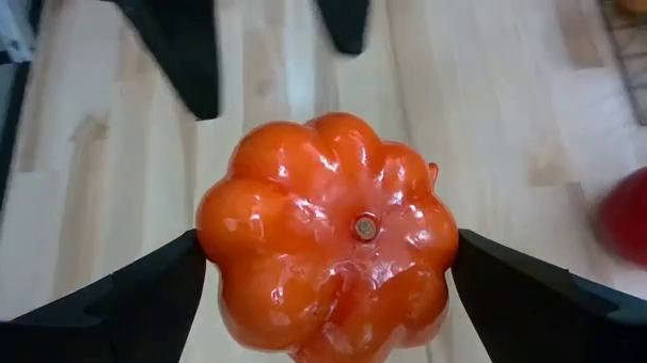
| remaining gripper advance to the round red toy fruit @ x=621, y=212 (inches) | 4.1 |
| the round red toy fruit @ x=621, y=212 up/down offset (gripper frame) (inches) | 1.4 down |
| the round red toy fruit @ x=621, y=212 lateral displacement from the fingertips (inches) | 7.5 to the right |
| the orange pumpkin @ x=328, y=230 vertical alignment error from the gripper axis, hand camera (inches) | 0.5 up |
